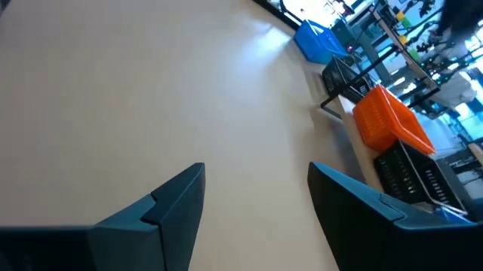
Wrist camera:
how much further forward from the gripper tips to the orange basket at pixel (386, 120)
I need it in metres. Approximately 0.323 metres.
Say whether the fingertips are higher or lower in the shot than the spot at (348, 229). The fingertips are higher in the shot.
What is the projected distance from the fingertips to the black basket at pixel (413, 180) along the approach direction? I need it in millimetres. Around 233 millimetres to go.
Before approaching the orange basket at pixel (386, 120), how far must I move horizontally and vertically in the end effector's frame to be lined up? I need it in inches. The in-plane displacement from the gripper axis to the orange basket at pixel (386, 120) amounts to 9.8 inches to the right and 2.8 inches down.
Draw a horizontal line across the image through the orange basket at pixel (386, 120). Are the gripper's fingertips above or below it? In the image, the gripper's fingertips are below the orange basket at pixel (386, 120).
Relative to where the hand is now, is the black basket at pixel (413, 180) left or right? right
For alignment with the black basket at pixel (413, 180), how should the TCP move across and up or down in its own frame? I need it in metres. To line the gripper up with the black basket at pixel (413, 180) in its own frame, it should move 0.254 metres to the right and 0.141 metres down.
